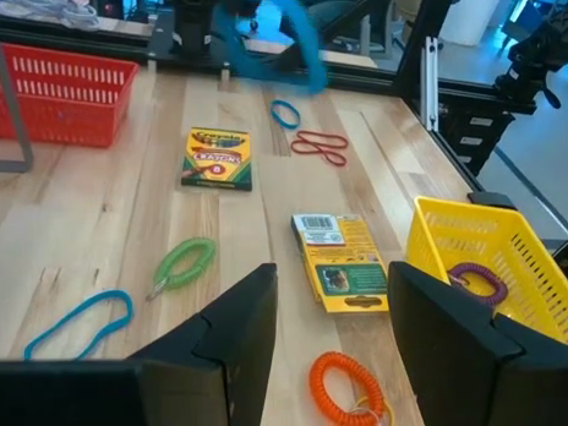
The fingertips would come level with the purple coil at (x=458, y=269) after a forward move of 23.6 centimeters.
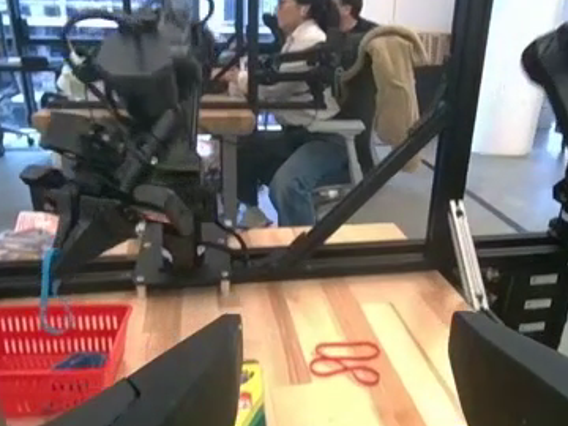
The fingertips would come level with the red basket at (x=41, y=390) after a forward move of 27.0 centimeters.
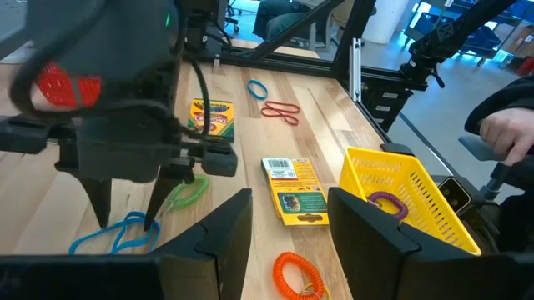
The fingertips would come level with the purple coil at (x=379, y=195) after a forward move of 23.7 centimeters.
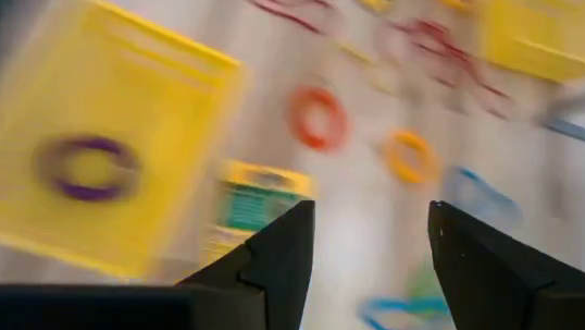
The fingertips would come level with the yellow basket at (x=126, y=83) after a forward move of 17.9 centimeters.
